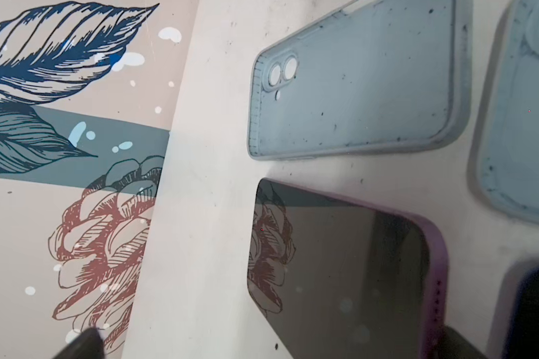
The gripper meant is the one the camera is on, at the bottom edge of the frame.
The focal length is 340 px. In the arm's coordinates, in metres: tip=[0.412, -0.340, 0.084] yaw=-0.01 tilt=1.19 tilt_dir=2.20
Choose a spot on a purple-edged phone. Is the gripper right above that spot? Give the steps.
Purple-edged phone: pixel (348, 298)
Spot straight below the gripper: (395, 328)
Gap right in the picture ≈ -0.024 m
Gap up in the picture ≈ 0.009 m
Picture right, in the arm's axes = (cos(yaw), sin(yaw)) = (cos(-0.01), sin(-0.01)) = (1.000, -0.010)
Picture up, in the arm's axes = (-sin(yaw), cos(yaw)) = (0.010, 1.000)
Move = gap right · picture right + gap up · picture up = -0.024 · (1.000, -0.010) + 0.009 · (0.010, 1.000) = (-0.024, 0.009) m
Target = tip + move = (0.412, -0.340) + (-0.024, 0.009) = (0.388, -0.331) m
Length of the move = √((-0.024)² + 0.009²) = 0.026 m
Lined up (within 0.02 m)? 0.026 ≥ 0.02, so no
